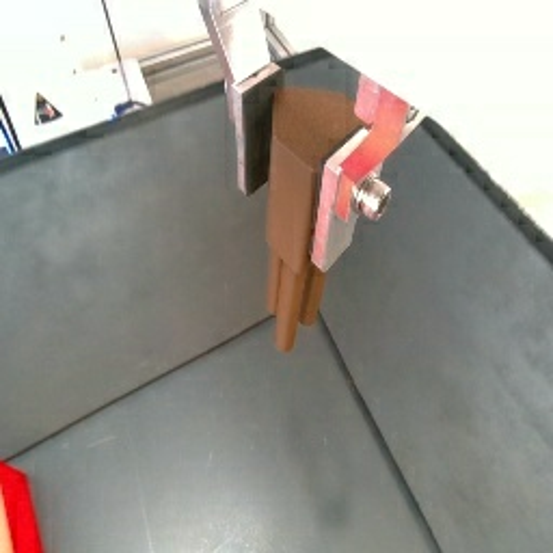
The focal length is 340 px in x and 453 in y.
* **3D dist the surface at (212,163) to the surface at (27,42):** 10 inches.
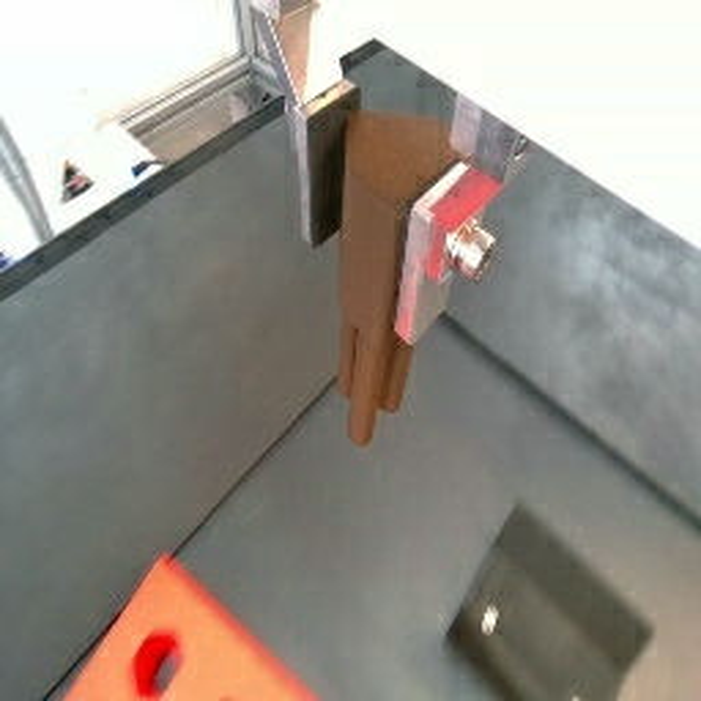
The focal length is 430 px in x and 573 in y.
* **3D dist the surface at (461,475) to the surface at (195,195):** 13 inches.
